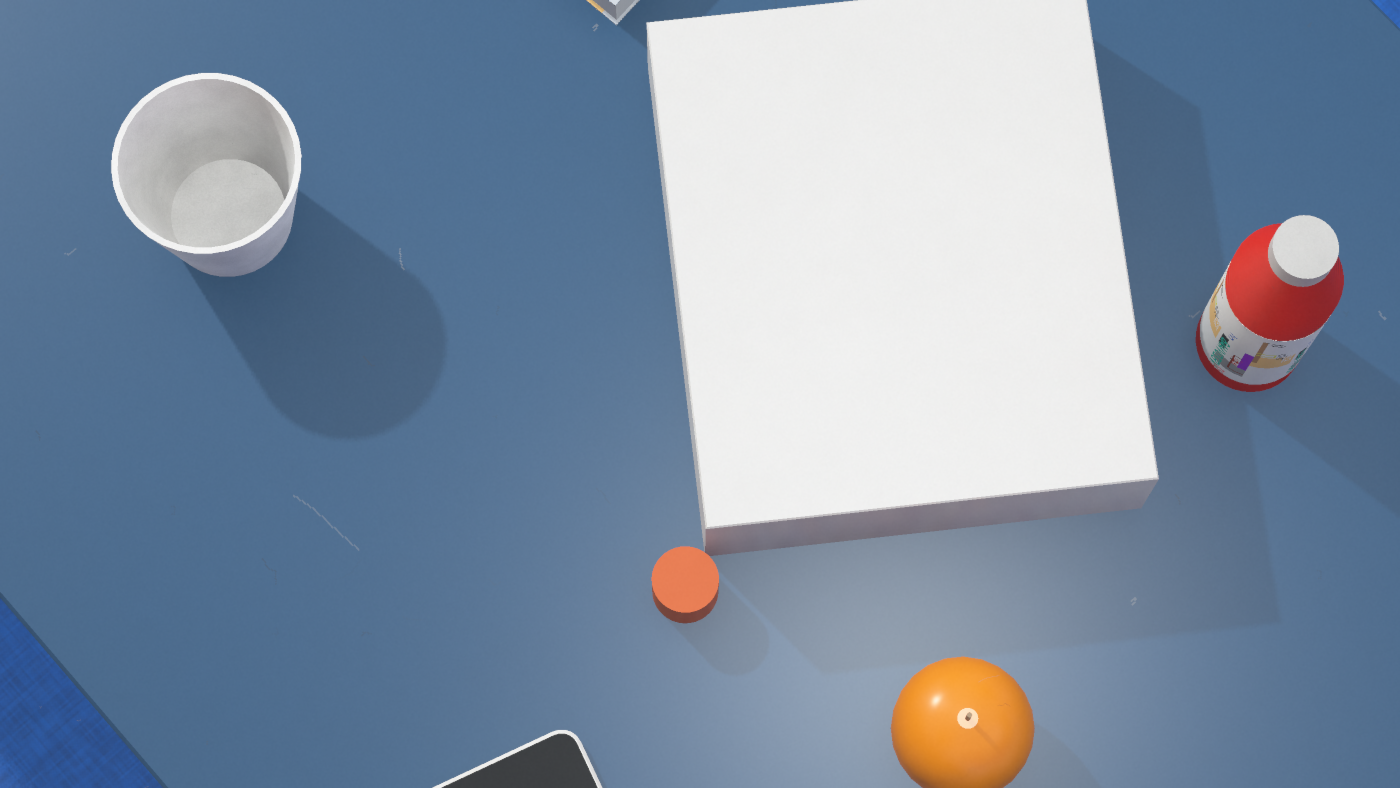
To grasp the cap at 685,584, the gripper must open about 0.03 m.
A grasp on the cup at 210,172 requires a jaw opening of about 0.09 m.
From the cup at 210,172 to the cap at 685,584 it is 0.32 m.
